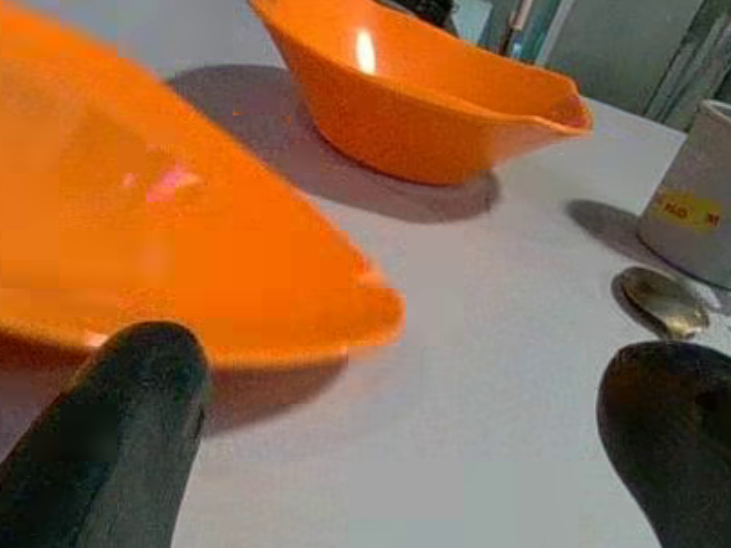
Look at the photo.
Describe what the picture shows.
Two dark gripper fingers reach over a pale tabletop holding orange bowls, a shiny metallic object and a light-coloured container with a yellow label.

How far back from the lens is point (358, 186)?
Looking through the camera, point (358, 186) is about 34.5 centimetres away.

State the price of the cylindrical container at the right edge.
I can't tell its price from the photo.

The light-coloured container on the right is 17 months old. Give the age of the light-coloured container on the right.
17 months

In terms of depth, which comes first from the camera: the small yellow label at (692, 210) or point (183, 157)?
Between the small yellow label at (692, 210) and point (183, 157), the one that comes first in depth is point (183, 157).

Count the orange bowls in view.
Two

